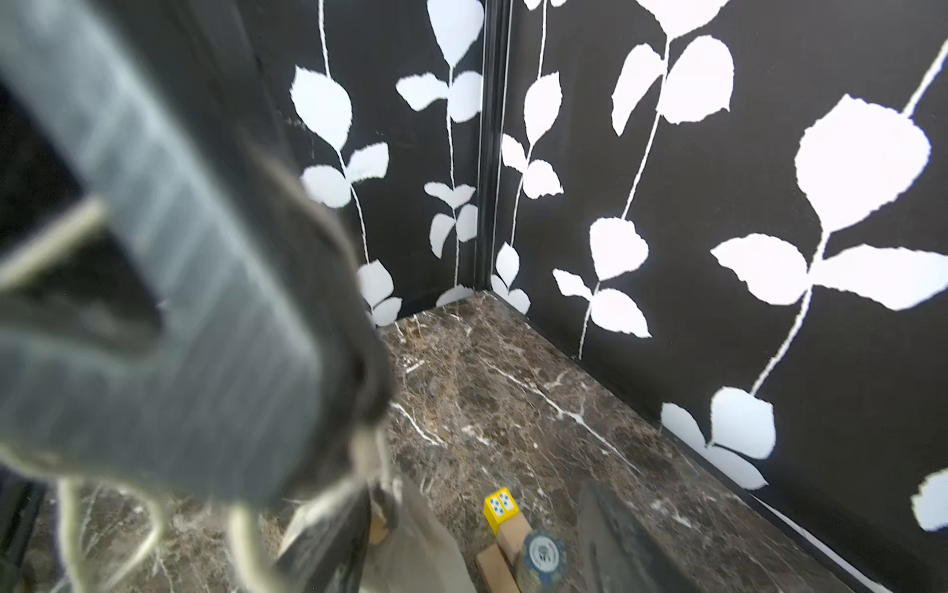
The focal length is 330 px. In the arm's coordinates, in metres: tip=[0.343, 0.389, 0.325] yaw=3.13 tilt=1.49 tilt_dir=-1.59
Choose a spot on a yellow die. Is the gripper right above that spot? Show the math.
Yellow die: pixel (501, 507)
Going straight down, the gripper lands: below the picture
Gap right in the picture ≈ 0.049 m
Gap up in the picture ≈ 0.150 m
Picture right, in the arm's axes = (cos(yaw), sin(yaw)) = (cos(3.13), sin(3.13)) = (-1.000, 0.012)
Picture up, in the arm's axes = (-sin(yaw), cos(yaw)) = (-0.012, -1.000)
Move = gap right · picture right + gap up · picture up = 0.049 · (-1.000, 0.012) + 0.150 · (-0.012, -1.000) = (-0.051, -0.149) m
Target = tip + move = (0.343, 0.389) + (-0.051, -0.149) = (0.292, 0.240) m
Distance to move = √((-0.051)² + (-0.149)²) = 0.157 m
Lined up (within 0.02 m)? 0.157 ≥ 0.02, so no
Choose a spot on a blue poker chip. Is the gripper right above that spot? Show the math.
Blue poker chip: pixel (541, 571)
Going straight down, the gripper lands: below the picture
Gap right in the picture ≈ 0.075 m
Gap up in the picture ≈ 0.080 m
Picture right, in the arm's axes = (cos(yaw), sin(yaw)) = (cos(3.13), sin(3.13)) = (-1.000, 0.012)
Picture up, in the arm's axes = (-sin(yaw), cos(yaw)) = (-0.012, -1.000)
Move = gap right · picture right + gap up · picture up = 0.075 · (-1.000, 0.012) + 0.080 · (-0.012, -1.000) = (-0.076, -0.079) m
Target = tip + move = (0.343, 0.389) + (-0.076, -0.079) = (0.267, 0.310) m
Distance to move = √((-0.076)² + (-0.079)²) = 0.110 m
Lined up (within 0.02 m)? 0.110 ≥ 0.02, so no
